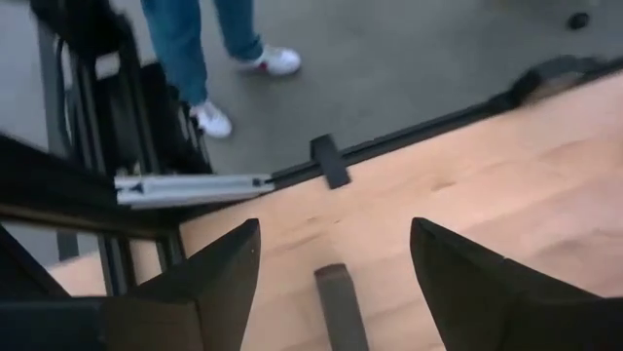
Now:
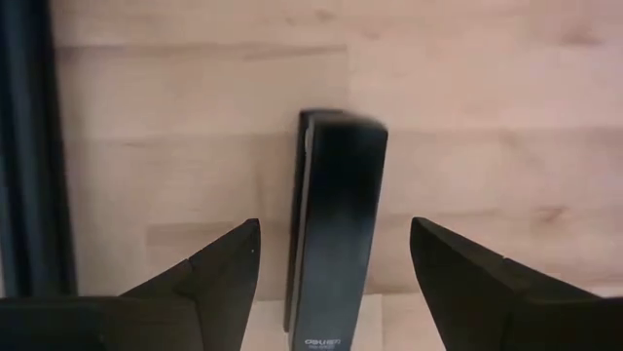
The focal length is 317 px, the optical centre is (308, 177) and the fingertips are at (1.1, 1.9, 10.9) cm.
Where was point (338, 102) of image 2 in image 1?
[331, 260]
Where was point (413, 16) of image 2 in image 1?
[354, 204]
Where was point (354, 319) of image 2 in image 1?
out of view
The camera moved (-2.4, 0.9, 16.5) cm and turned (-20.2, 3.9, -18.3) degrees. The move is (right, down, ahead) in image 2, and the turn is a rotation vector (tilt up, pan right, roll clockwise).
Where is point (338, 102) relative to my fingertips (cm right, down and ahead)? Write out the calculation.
In image 1: (331, 260)
Lens distortion: small
Without the rotation = (331, 260) rotated by (20.2, -3.9, 18.3) degrees = (300, 148)
Shift in y = 148 − 102 = 46 px
Pixels from centre = 148 − 177 = -29 px
Depth = (focal length × move down − pixels from centre × move ahead) ÷ shift = (317 × 0.9 − (-29) × 16.5) ÷ 46 = (285.3 − (-478.5)) ÷ 46 = 763.8 ÷ 46 = 16.6 cm
Right of the camera = (x − centre x) × depth ÷ focal length = (338 − 308) × 16.6 ÷ 317 = 1.6 cm
Down from the camera = (y − centre y) × depth ÷ focal length = (102 − 177) × 16.6 ÷ 317 = -3.9 cm
From the fingertips = (right, down, depth) − fingertips = (1.6, -3.9, 16.6) − (1.1, 1.9, 10.9) = (0.5, -5.8, 5.7) cm
If I closed now, would that point be between the fingertips? no
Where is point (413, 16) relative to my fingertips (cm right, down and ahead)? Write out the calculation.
In image 1: (354, 204)
Lens distortion: small
Without the rotation = (354, 204) rotated by (20.2, -3.9, 18.3) degrees = (340, 102)
Shift in y = 102 − 16 = 86 px
Pixels from centre = 102 − 177 = -75 px
Depth = (focal length × move down − pixels from centre × move ahead) ÷ shift = (317 × 0.9 − (-75) × 16.5) ÷ 86 = (285.3 − (-1237.5)) ÷ 86 = 1522.8 ÷ 86 = 17.7 cm
Right of the camera = (x − centre x) × depth ÷ focal length = (413 − 308) × 17.7 ÷ 317 = 5.9 cm
Down from the camera = (y − centre y) × depth ÷ focal length = (16 − 177) × 17.7 ÷ 317 = -9.0 cm
From the fingertips = (right, down, depth) − fingertips = (5.9, -9.0, 17.7) − (1.1, 1.9, 10.9) = (4.8, -10.9, 6.8) cm
If I closed now, would that point be between the fingertips? no
